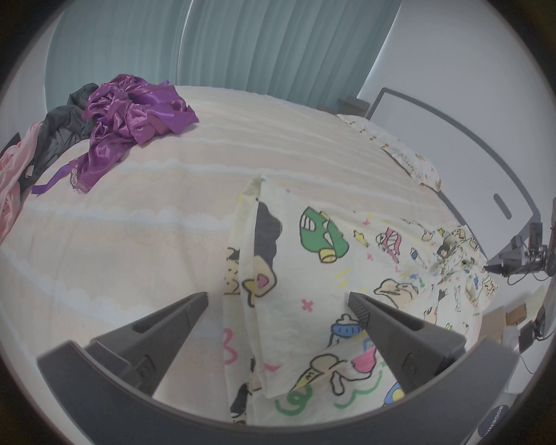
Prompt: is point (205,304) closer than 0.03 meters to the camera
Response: Nope.

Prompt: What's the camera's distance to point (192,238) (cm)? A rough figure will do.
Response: Along the camera's viewing axis, point (192,238) is 10 centimeters out.

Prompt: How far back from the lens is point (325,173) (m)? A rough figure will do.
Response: Point (325,173) appears at a camera distance of 0.22 meters.

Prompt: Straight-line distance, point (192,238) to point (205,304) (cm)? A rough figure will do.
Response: The actual distance between point (192,238) and point (205,304) is close to 5 centimeters.

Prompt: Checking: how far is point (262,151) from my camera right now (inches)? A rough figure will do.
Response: The distance from the camera to point (262,151) is 8 inches.

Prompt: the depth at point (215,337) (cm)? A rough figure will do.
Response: Point (215,337) is at a depth of 7 centimeters.

